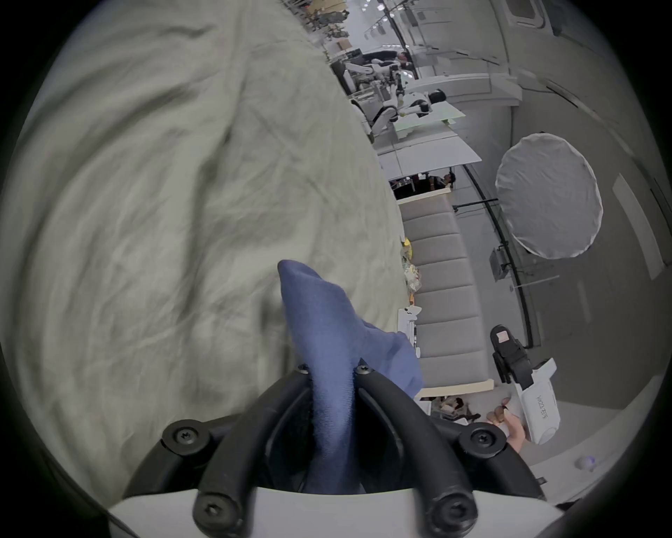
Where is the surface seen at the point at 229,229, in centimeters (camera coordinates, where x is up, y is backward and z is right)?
(3.0, -13.6, -8.2)

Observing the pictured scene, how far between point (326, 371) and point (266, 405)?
0.114ft

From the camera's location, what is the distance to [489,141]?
451.7cm

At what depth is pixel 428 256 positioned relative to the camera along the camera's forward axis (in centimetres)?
102.4

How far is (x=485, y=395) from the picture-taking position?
3.458m

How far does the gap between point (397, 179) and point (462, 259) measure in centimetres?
219.3

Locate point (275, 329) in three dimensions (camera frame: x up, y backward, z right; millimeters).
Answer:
(-52, -161, -52)

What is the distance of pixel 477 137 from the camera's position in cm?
459.6

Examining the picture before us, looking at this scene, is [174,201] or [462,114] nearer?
[174,201]

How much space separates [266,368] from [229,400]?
4.2 centimetres

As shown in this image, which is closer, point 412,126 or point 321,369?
point 321,369

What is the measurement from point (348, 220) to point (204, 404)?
0.354m

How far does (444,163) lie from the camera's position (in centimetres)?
234.9

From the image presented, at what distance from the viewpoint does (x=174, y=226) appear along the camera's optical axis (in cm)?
9.4

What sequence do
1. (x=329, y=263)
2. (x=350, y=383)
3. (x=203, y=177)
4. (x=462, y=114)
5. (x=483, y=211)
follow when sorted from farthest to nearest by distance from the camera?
(x=483, y=211)
(x=462, y=114)
(x=329, y=263)
(x=203, y=177)
(x=350, y=383)

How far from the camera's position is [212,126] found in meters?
0.119

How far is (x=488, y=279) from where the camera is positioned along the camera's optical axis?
5468mm

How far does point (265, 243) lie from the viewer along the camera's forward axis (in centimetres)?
17.0

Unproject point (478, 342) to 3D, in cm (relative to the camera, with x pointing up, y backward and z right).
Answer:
(-33.4, -73.1, 65.5)

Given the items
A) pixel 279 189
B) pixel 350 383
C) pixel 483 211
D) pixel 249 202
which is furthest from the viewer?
pixel 483 211

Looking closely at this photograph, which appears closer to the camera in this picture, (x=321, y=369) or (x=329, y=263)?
(x=321, y=369)

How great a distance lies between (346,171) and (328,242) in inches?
9.61

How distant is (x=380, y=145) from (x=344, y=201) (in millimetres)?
3894
